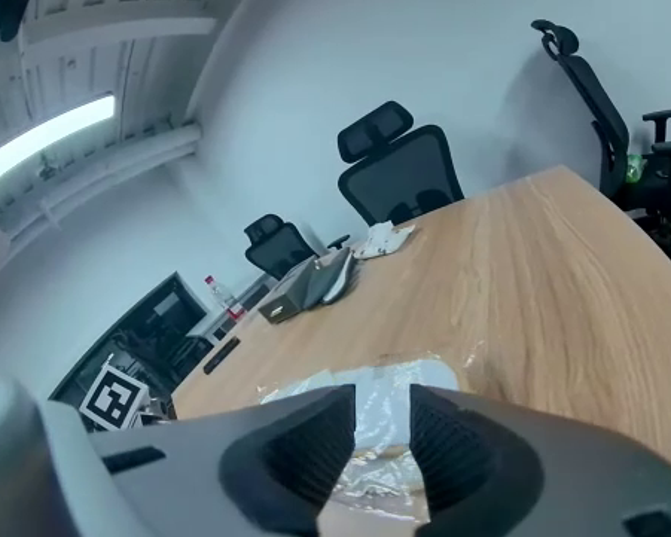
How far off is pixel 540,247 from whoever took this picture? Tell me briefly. About 0.224 m from the camera.
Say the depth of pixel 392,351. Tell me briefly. Roughly 0.259 m from the viewpoint.
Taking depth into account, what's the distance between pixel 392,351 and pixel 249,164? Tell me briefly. approx 2.223 m
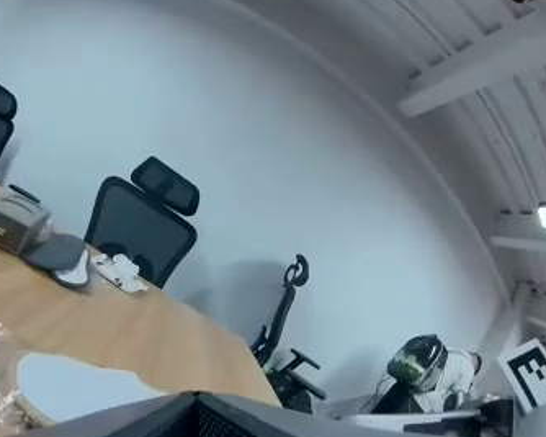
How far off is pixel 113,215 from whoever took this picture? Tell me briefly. About 0.919 m from the camera.
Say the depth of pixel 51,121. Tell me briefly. Roughly 1.226 m from the viewpoint.
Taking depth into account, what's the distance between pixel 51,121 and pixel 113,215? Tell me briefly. approx 1.063 m
